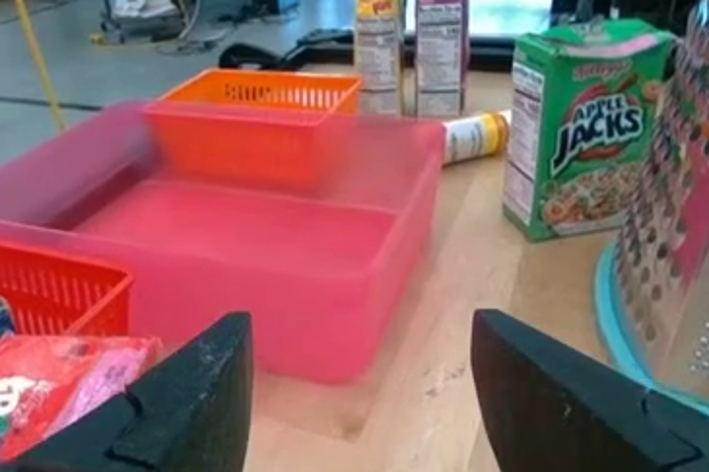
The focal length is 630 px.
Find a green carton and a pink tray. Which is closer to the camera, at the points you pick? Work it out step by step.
Green carton: pixel (587, 72), depth ≈ 33.8 cm
Pink tray: pixel (164, 222), depth ≈ 44.3 cm
Depths: 33.8 < 44.3
Closer: green carton
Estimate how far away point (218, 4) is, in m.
4.464
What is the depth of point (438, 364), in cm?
30.0
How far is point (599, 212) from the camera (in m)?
0.382
